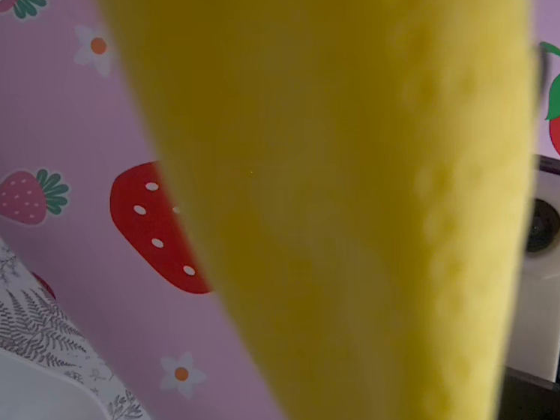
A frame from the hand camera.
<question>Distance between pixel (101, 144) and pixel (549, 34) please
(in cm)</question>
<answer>56.9</answer>
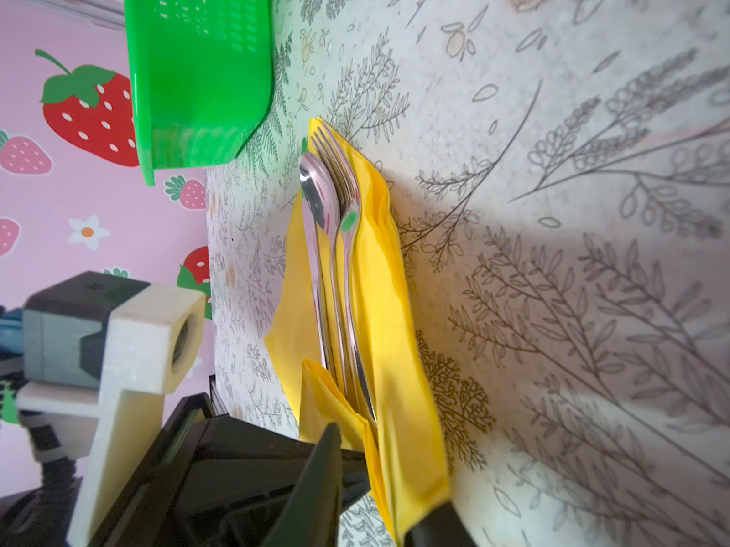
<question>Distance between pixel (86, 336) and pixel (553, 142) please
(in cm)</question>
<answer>15.0</answer>
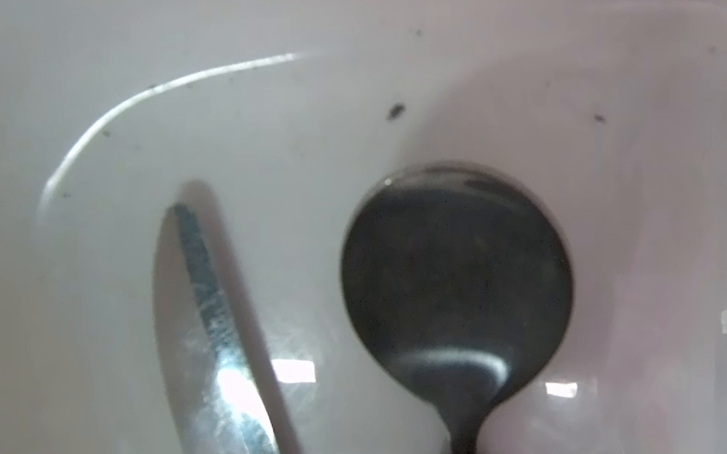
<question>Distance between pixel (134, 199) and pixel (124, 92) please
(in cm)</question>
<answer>1.6</answer>
